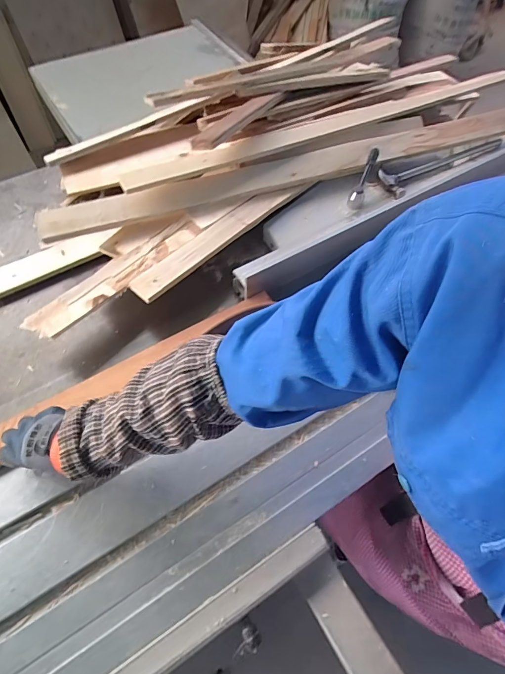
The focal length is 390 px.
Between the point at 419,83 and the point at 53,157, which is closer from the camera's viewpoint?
the point at 53,157

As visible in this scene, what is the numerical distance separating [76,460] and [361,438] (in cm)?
40.9

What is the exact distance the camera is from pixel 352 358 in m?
0.271

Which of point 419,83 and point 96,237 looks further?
point 419,83

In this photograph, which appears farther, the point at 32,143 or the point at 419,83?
the point at 32,143

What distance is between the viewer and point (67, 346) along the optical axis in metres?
0.695

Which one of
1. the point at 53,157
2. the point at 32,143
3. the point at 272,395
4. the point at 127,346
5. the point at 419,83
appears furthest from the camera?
the point at 32,143

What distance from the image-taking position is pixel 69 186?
80.2 centimetres

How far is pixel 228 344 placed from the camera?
362mm

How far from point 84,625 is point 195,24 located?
158.2cm

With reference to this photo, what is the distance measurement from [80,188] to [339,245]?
1.791ft

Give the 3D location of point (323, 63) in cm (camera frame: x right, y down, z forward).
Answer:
(18.1, -69.8, 98.6)

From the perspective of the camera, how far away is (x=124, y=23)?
1868 millimetres

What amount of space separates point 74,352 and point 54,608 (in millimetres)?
381

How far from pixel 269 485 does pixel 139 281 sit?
1.325 feet

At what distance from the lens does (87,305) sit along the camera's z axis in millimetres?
655

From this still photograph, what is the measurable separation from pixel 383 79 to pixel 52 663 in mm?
1332

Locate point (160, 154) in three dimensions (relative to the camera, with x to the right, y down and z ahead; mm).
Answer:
(-205, -408, 862)

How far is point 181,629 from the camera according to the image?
19.30 inches

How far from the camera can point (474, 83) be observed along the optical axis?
1.048 meters

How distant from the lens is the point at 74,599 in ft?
1.668

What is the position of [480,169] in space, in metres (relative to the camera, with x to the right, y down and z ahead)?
(0.530, -0.389, 0.898)

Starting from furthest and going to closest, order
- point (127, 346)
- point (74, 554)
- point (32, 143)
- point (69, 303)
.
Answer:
point (32, 143) → point (127, 346) → point (69, 303) → point (74, 554)
